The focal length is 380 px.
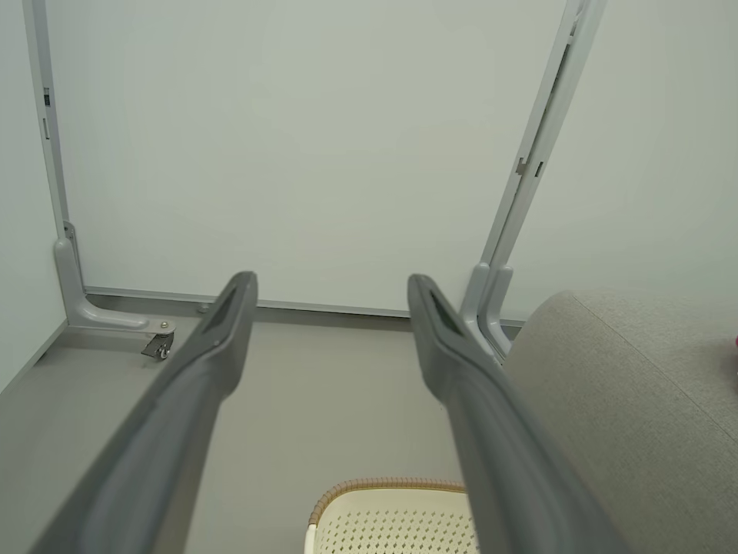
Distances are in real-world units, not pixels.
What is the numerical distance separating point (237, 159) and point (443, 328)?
2.455ft

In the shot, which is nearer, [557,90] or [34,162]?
[34,162]

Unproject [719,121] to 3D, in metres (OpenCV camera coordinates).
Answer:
(0.802, -0.357, 0.910)

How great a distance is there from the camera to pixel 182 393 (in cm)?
6.5

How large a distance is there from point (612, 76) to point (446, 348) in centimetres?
98.3

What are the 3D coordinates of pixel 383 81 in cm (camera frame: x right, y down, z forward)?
(3.0, -37.9, 72.8)

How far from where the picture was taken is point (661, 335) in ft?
1.844

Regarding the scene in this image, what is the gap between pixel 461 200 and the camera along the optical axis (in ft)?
2.908

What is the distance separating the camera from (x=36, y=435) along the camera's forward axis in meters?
0.557

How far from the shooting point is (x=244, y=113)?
696mm

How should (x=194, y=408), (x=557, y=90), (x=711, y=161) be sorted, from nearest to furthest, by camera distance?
1. (x=194, y=408)
2. (x=557, y=90)
3. (x=711, y=161)

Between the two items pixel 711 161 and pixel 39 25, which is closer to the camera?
pixel 39 25

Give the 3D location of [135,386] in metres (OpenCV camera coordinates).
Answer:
(-0.454, 0.217, 0.688)

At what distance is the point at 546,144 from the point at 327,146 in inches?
19.03

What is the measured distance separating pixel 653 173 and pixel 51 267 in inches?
51.66

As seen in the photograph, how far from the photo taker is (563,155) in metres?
0.883

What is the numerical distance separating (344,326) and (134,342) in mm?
509

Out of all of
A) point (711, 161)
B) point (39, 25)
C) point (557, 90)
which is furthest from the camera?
point (711, 161)

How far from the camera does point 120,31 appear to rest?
1.912ft

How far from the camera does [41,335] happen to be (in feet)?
2.000

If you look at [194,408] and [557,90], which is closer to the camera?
[194,408]

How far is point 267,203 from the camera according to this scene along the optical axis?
2.603 feet

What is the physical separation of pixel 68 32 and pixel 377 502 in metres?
0.890
